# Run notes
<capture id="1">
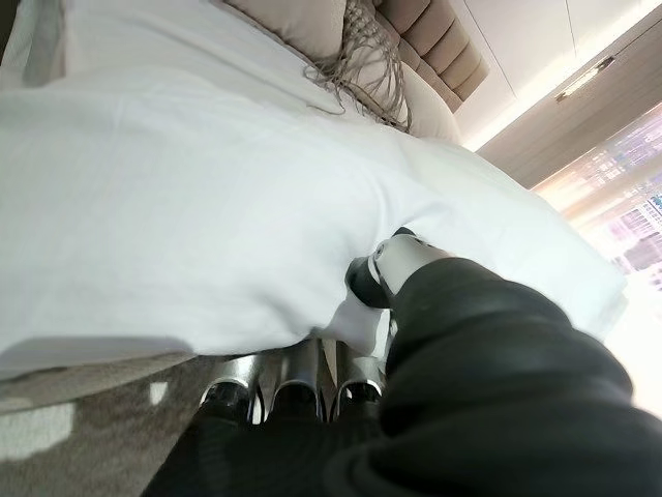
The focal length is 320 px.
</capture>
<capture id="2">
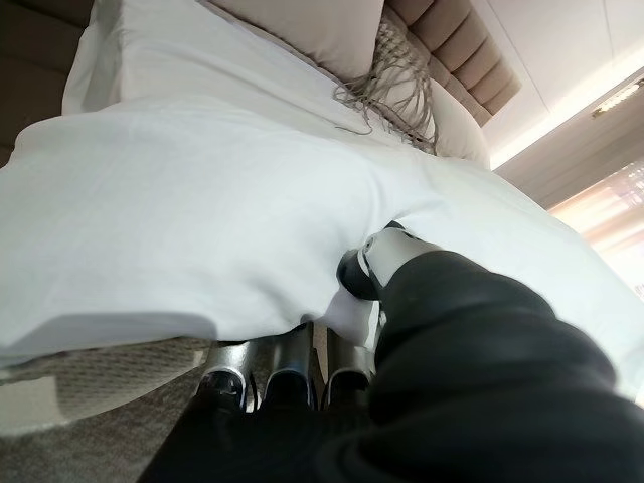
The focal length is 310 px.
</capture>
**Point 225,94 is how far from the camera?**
Estimated at 46 cm.

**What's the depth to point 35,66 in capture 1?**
Looks like 32 cm.

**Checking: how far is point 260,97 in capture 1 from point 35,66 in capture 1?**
It comes to 29 cm.

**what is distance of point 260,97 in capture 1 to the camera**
The depth is 53 cm.

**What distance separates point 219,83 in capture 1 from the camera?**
It's roughly 46 cm from the lens.

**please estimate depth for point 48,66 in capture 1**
Estimated at 30 cm.

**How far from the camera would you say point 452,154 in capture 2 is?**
117 cm, roughly.

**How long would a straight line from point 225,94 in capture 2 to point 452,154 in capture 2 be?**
Around 98 cm.

